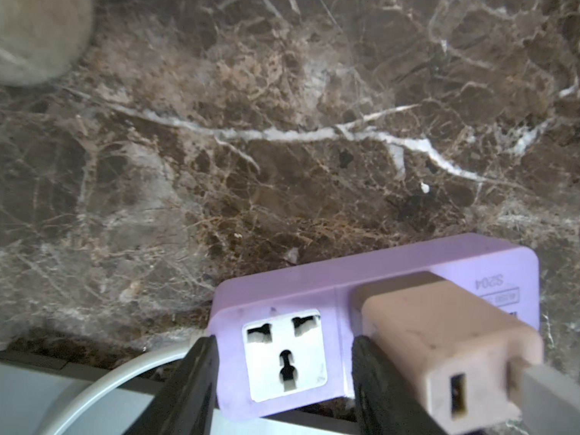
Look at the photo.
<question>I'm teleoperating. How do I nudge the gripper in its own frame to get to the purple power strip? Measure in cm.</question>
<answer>9.6 centimetres right, 1.1 centimetres up and 3.2 centimetres forward in the hand's frame.</answer>
